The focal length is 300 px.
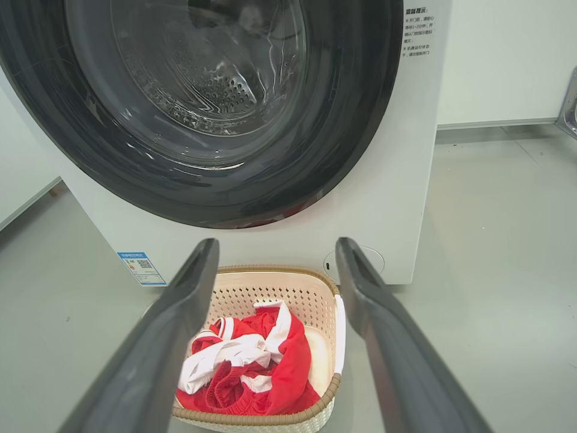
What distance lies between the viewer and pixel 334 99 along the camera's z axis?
1.283 ft

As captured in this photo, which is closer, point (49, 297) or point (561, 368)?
point (561, 368)

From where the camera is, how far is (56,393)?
55.0 centimetres

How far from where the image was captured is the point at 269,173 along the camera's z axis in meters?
0.458

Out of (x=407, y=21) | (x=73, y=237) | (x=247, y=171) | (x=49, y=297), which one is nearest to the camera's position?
(x=407, y=21)

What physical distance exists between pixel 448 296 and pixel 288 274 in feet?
1.119

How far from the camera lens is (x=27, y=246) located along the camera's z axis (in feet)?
3.538

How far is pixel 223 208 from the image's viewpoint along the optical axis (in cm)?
48.5

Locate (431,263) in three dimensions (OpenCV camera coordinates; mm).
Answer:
(326, 108, 665)

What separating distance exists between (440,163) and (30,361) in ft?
4.219

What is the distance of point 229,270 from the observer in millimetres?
514

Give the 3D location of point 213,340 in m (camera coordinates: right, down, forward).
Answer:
(-0.122, 0.201, 0.463)

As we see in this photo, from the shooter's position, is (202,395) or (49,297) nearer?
(202,395)

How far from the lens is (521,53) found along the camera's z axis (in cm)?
88.0

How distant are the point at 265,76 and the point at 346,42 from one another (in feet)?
0.433

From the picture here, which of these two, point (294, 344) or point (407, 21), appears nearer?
point (407, 21)

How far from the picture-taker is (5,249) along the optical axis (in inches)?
43.23

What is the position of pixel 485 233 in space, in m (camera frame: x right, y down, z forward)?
(0.481, 0.042, 0.714)

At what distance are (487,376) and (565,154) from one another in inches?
34.84

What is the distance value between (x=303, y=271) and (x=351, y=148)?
0.209 metres

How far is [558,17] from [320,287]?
1033 millimetres

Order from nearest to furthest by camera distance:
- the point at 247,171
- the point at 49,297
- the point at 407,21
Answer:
1. the point at 407,21
2. the point at 247,171
3. the point at 49,297

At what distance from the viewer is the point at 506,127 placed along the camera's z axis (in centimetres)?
110.9
